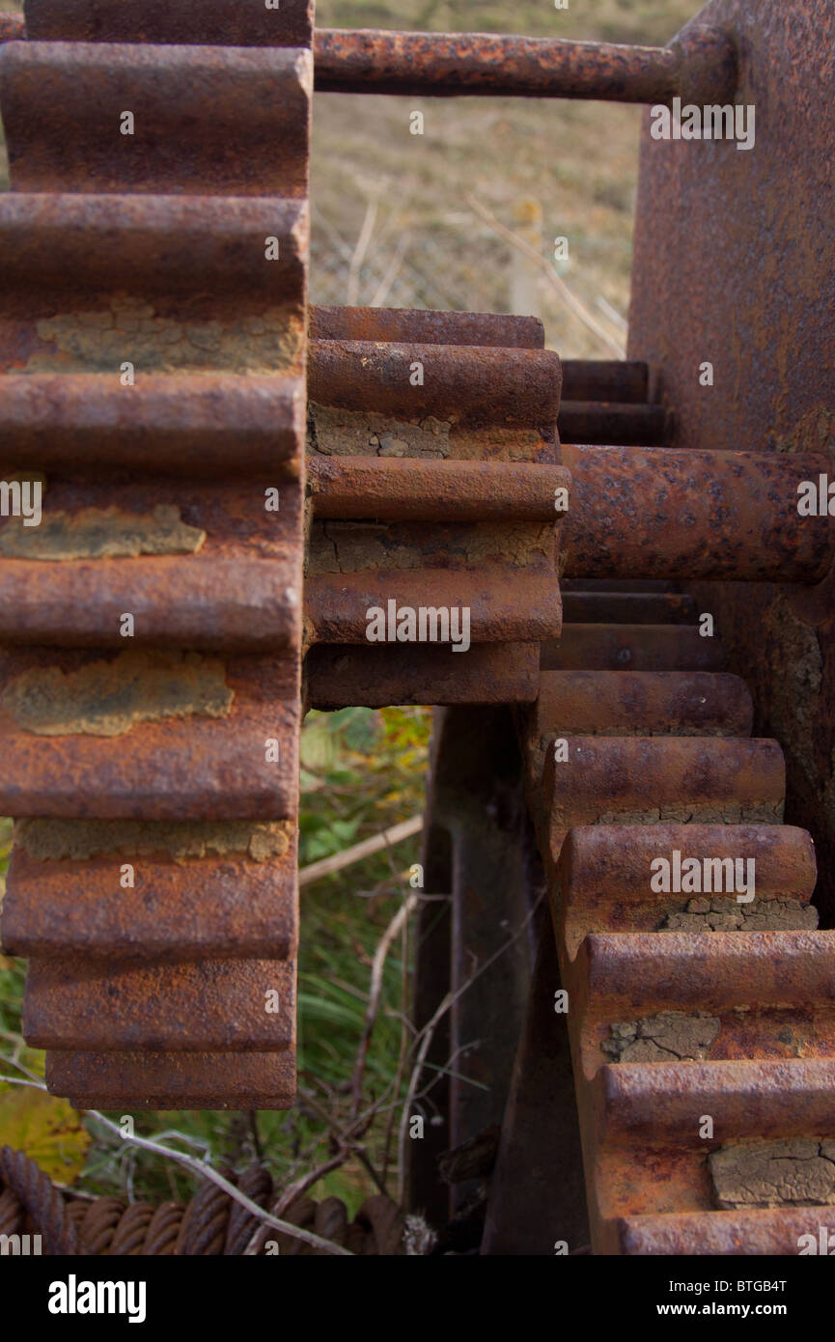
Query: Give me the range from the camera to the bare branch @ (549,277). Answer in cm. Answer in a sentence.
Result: The bare branch @ (549,277) appears at a camera distance of 140.9 centimetres.
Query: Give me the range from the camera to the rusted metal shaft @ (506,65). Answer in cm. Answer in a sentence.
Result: The rusted metal shaft @ (506,65) appears at a camera distance of 72.3 centimetres.
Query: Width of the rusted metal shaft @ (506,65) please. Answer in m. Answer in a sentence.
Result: A grasp on the rusted metal shaft @ (506,65) requires a jaw opening of about 0.025 metres.
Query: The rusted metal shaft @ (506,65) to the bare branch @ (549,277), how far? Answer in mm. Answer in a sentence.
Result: The rusted metal shaft @ (506,65) and the bare branch @ (549,277) sit about 694 millimetres from each other.
